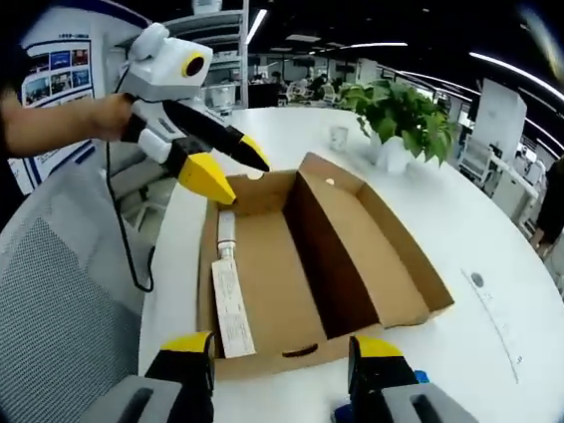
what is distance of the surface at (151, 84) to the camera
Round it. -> ~13 centimetres
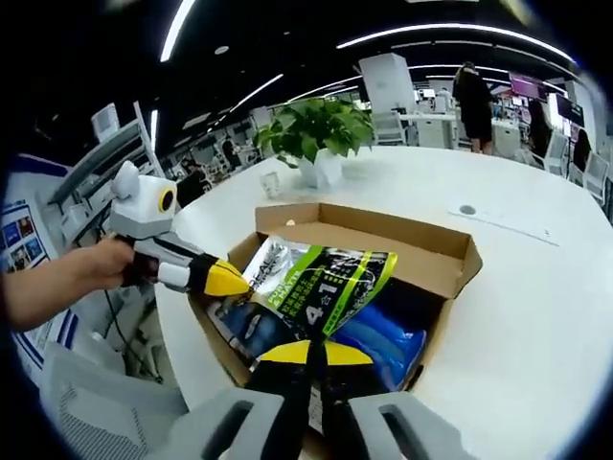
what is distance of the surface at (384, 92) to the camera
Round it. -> ~389 centimetres
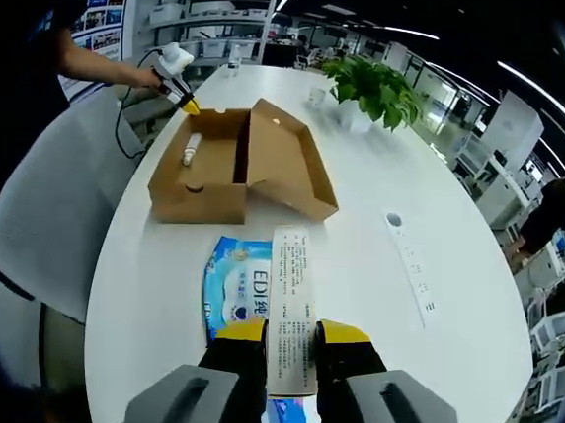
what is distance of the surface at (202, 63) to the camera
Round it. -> ~178 centimetres
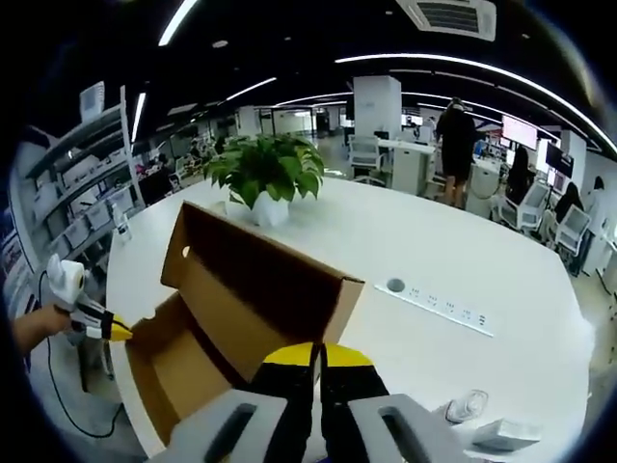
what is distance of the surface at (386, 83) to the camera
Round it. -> ~372 centimetres
